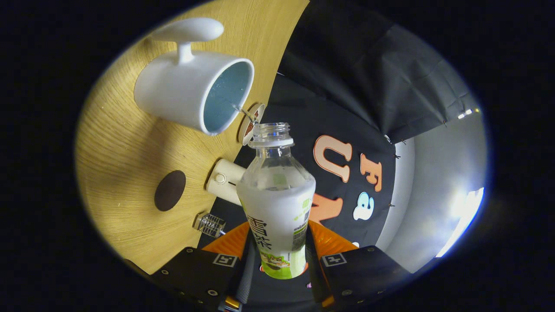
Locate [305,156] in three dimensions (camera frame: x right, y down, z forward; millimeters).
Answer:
(134, -31, 769)

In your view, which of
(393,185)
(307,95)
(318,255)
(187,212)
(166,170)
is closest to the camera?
(318,255)

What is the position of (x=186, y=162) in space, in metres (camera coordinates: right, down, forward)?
(-0.183, 0.003, 0.233)

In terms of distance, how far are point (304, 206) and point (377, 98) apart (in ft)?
3.854

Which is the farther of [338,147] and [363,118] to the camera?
[363,118]

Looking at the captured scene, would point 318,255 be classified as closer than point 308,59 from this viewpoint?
Yes

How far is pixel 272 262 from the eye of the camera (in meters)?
0.110

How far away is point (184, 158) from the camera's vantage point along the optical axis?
0.218m

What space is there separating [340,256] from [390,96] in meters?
1.230

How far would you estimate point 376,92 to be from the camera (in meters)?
0.761

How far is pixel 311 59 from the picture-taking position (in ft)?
2.195

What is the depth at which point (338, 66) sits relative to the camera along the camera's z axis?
0.669 m

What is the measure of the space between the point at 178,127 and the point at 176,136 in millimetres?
17

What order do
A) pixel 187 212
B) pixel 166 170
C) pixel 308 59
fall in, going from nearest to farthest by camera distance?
pixel 166 170
pixel 187 212
pixel 308 59

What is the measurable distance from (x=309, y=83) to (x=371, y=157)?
803 millimetres

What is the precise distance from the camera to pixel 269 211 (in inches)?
3.25

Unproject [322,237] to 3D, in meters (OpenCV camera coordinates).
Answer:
(0.035, 0.073, 0.099)

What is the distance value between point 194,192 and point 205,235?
1.270 feet

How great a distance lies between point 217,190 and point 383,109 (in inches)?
50.68

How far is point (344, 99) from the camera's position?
909mm

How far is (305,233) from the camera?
0.367ft

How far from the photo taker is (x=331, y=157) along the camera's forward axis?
825 mm

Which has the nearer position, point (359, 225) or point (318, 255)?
point (318, 255)
